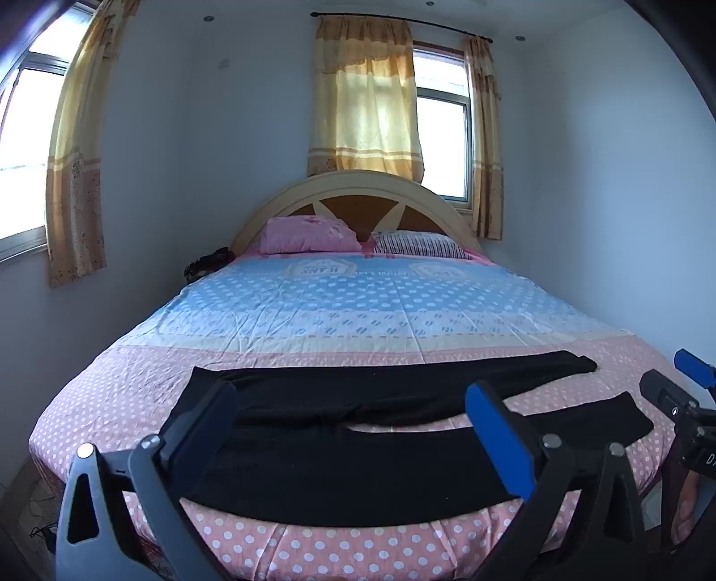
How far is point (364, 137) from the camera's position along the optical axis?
174.8cm

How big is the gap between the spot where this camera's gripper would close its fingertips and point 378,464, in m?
0.237

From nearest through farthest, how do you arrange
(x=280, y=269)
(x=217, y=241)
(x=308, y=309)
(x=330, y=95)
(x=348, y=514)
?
(x=348, y=514), (x=308, y=309), (x=280, y=269), (x=330, y=95), (x=217, y=241)

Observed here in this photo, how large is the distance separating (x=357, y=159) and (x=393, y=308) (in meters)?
1.462

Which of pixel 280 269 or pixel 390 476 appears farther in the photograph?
pixel 280 269

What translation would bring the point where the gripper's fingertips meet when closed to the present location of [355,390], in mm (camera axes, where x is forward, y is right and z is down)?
(312, 10, 108)

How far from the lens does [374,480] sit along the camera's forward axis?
27.6cm

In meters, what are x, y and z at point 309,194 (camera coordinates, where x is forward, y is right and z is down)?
(1.844, -0.291, -0.795)

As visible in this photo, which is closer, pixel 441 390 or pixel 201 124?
pixel 441 390

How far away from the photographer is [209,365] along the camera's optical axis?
0.498 m

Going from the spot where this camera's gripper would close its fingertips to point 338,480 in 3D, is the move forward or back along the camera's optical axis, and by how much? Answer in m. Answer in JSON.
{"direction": "forward", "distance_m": 0.145}

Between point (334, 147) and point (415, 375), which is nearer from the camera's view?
point (415, 375)

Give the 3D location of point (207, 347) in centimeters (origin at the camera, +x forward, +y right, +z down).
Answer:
(57.0, -32.9, 9.7)

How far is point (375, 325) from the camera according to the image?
694 mm

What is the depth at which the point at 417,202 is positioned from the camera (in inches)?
73.82

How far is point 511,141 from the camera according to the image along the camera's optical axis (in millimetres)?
1710

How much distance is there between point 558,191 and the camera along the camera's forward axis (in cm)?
162.0

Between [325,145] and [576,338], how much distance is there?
6.208 feet

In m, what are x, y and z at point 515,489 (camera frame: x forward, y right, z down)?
(0.060, 0.053, 0.059)

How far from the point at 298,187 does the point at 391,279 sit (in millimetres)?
1161

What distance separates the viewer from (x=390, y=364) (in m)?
0.539

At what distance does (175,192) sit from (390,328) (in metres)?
2.056

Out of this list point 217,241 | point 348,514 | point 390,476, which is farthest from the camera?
point 217,241

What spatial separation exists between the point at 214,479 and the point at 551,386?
1.898 ft

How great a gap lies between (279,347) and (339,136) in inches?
68.73

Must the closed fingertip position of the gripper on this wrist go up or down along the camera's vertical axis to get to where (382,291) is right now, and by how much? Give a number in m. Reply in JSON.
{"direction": "up", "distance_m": 0.083}

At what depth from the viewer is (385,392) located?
43.9 centimetres
